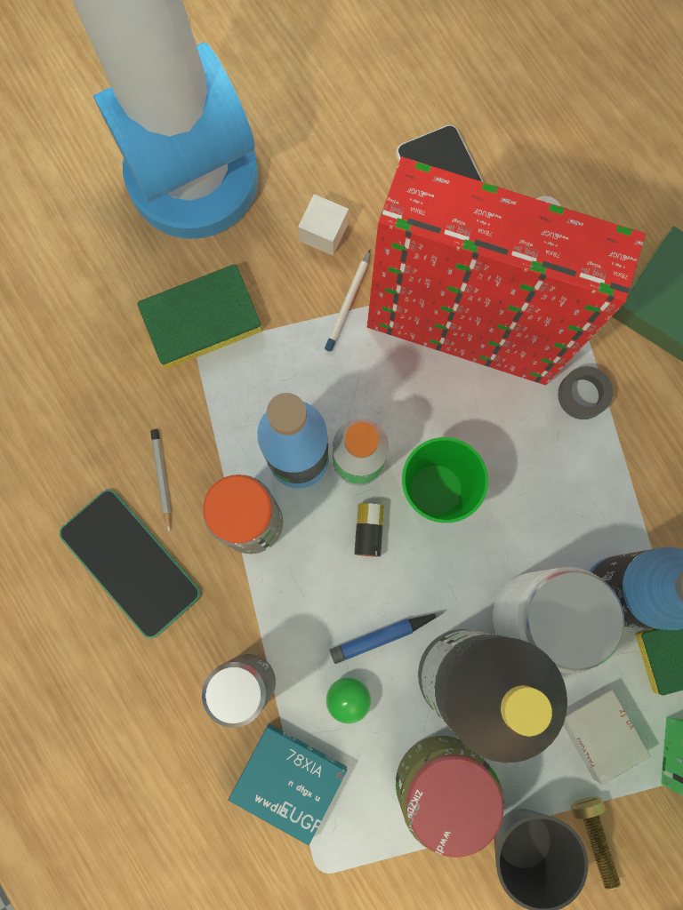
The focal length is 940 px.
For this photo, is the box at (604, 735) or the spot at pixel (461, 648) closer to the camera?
spot at pixel (461, 648)

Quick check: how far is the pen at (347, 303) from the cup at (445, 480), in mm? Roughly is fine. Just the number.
206

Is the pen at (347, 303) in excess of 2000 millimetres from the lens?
No.

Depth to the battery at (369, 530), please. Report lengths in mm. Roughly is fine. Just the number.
900

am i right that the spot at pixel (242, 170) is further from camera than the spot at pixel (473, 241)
Yes.

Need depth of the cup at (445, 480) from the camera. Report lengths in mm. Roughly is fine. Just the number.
930

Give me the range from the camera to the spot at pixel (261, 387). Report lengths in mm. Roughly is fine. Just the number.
949

